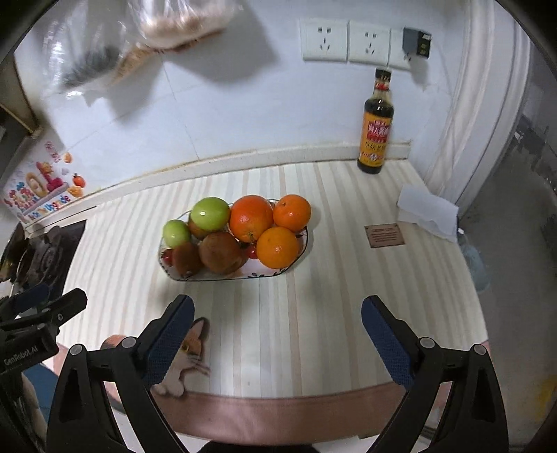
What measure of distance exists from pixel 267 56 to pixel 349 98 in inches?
7.54

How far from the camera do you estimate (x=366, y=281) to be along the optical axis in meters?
0.32

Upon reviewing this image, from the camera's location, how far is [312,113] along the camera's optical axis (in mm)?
403

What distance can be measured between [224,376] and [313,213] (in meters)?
0.33

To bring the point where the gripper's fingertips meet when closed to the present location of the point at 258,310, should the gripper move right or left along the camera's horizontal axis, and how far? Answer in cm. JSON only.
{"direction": "left", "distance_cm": 3.0}

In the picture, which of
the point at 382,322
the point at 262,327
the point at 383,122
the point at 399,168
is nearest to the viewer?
the point at 382,322

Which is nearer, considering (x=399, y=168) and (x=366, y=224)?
(x=366, y=224)

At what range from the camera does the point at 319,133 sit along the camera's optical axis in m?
0.45

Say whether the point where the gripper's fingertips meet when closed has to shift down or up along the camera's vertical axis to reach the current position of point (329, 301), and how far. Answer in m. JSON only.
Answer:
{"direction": "down", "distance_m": 0.062}

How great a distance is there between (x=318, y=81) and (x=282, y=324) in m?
0.44

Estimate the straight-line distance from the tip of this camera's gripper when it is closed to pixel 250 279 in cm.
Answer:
22.3

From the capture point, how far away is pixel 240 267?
34.7 centimetres

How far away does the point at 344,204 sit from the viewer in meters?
0.41

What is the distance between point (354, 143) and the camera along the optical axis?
1.519ft

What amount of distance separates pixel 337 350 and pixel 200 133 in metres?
0.50

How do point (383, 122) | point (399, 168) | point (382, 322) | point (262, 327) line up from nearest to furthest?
1. point (382, 322)
2. point (262, 327)
3. point (383, 122)
4. point (399, 168)

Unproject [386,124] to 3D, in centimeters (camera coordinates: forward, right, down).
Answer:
(34.4, 21.7, -22.4)

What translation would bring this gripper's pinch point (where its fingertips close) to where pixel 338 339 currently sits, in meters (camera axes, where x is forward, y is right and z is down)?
(0.147, 0.088, 0.111)

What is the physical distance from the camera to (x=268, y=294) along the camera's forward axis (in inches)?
12.92

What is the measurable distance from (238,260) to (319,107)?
1.144 ft

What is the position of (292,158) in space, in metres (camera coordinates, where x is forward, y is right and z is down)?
(0.489, 0.037, -0.186)

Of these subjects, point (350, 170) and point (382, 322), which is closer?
point (382, 322)

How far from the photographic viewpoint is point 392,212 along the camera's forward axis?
39.0 centimetres

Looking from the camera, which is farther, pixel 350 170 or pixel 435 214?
pixel 350 170

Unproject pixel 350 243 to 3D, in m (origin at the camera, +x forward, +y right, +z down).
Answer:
(0.363, 0.129, 0.011)

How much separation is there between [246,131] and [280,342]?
1.379 ft

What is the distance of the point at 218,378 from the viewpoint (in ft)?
0.85
